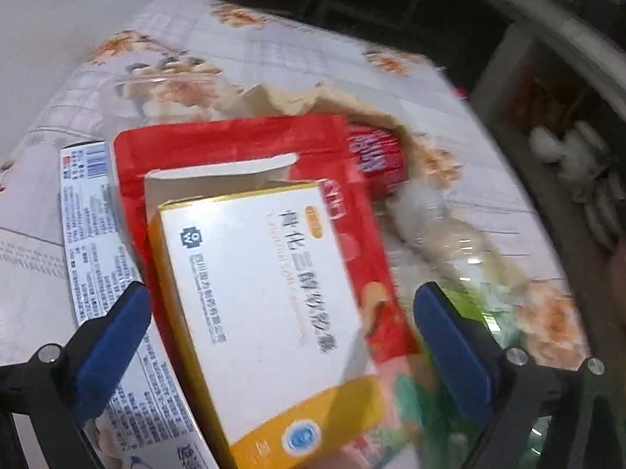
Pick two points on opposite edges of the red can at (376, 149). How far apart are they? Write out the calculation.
Real size ≈ 5.0 cm
Opposite edges: (366, 126), (395, 190)
Size in pixels = √((395 - 366)² + (190 - 126)²) = 70 px
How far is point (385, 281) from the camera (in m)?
0.183
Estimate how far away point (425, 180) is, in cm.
23.2
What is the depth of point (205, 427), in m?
0.102
